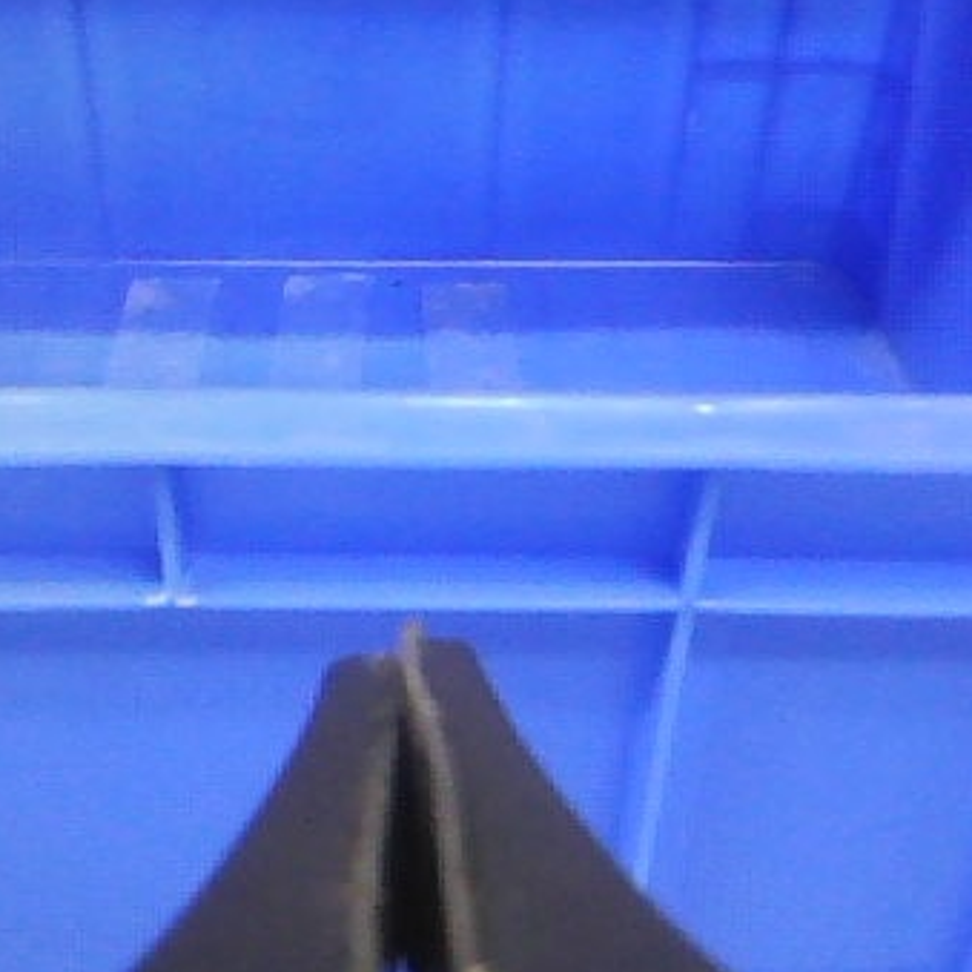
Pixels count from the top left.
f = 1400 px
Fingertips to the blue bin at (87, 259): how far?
383 millimetres
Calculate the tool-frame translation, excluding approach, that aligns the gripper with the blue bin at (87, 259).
100 millimetres to the left, 61 millimetres down
